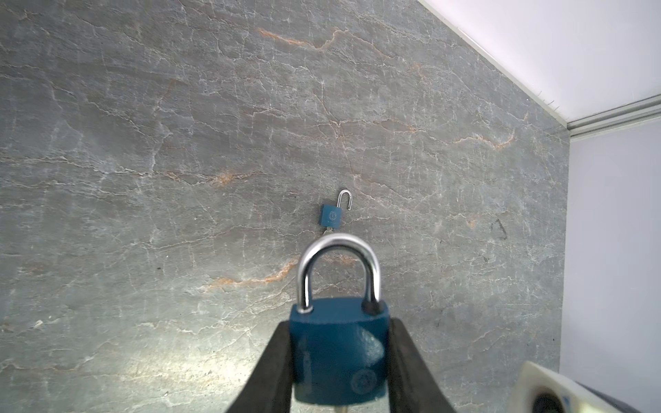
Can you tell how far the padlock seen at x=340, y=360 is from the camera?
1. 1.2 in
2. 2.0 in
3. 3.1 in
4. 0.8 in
3
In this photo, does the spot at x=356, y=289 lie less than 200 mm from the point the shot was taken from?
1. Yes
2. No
2
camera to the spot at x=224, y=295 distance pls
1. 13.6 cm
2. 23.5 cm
2
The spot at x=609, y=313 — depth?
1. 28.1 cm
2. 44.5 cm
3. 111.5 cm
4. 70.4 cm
2
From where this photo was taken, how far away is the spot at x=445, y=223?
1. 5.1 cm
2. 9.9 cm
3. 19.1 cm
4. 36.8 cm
4
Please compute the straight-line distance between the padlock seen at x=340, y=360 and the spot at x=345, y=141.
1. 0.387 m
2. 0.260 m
2
